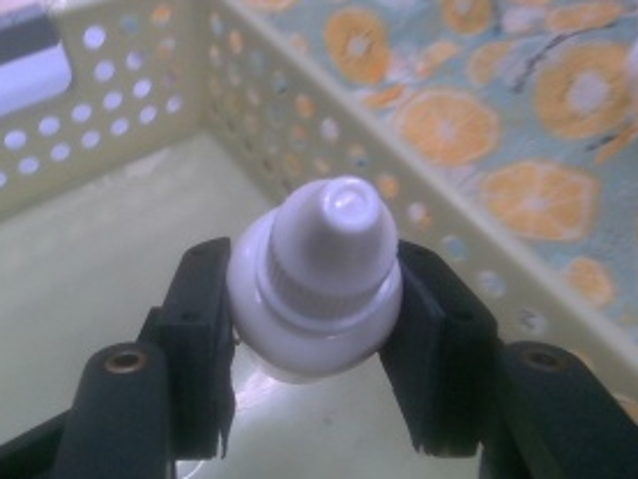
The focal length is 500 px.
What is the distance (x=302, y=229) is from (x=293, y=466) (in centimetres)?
13.9

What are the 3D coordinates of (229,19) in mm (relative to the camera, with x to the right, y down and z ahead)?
(-37, -89, 201)

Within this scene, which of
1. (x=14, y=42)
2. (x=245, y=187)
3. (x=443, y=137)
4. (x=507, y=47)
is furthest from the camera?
(x=507, y=47)

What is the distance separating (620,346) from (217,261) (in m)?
0.11

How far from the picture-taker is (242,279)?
8.4cm

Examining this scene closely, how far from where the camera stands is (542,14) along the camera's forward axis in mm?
361

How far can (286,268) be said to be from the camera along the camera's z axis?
75 mm

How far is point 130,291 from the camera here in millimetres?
208

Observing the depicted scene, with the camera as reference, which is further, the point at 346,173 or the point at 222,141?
the point at 222,141

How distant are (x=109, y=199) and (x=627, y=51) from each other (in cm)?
33.5

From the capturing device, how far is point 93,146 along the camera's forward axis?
22.6 centimetres

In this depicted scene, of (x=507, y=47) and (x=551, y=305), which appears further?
(x=507, y=47)

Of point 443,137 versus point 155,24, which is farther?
point 443,137

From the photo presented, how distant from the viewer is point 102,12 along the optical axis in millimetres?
191

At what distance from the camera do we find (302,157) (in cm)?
20.4

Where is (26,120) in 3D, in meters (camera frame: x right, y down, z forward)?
(-0.123, -0.050, 0.197)

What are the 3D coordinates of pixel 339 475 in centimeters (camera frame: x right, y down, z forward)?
(0.7, 8.6, 18.3)

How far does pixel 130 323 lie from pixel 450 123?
0.660 ft

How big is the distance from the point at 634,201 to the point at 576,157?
0.117ft

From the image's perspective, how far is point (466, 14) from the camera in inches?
13.49

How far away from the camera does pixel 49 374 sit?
7.26 inches

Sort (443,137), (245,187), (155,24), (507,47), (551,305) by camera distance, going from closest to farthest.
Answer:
1. (551,305)
2. (155,24)
3. (245,187)
4. (443,137)
5. (507,47)

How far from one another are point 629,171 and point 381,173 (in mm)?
181
